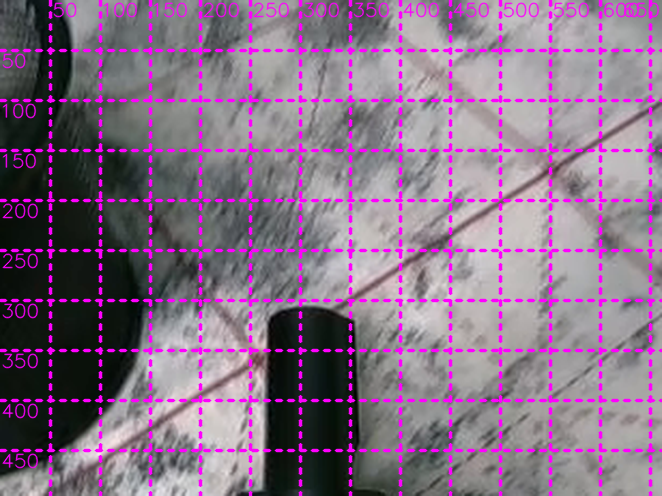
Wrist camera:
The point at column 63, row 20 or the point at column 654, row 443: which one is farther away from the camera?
Looks like the point at column 654, row 443.
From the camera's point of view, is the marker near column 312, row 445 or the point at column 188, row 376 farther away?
The point at column 188, row 376 is further away.
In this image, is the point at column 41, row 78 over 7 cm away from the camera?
Yes
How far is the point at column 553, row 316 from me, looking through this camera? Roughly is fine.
Roughly 22 cm.
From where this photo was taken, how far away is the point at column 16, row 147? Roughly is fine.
Looks like 13 cm.
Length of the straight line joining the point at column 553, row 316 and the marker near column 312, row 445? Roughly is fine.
About 9 cm apart.
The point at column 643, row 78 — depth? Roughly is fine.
27 cm or so.
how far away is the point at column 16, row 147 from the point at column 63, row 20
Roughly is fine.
Estimated: 3 cm.
